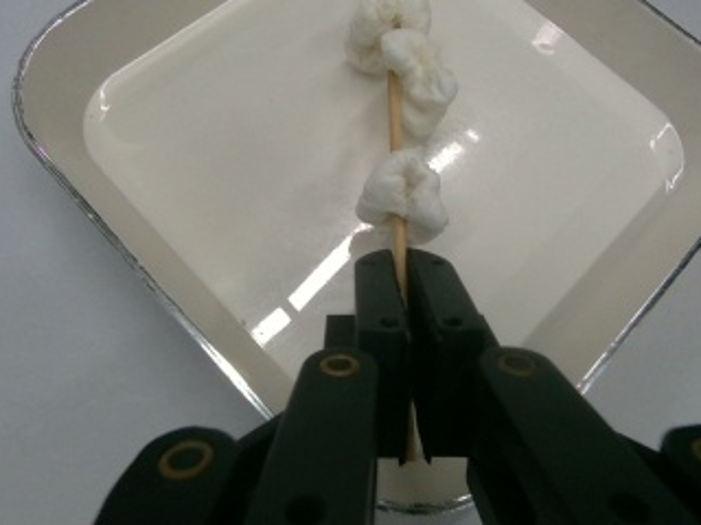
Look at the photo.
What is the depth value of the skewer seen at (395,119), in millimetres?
approximately 110 millimetres

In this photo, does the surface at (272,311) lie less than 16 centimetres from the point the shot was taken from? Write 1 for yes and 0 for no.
1

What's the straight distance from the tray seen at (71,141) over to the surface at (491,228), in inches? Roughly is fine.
approximately 4 inches

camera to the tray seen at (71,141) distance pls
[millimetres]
approximately 120 millimetres

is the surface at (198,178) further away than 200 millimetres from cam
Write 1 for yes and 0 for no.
0

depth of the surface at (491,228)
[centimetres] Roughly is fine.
approximately 13 centimetres

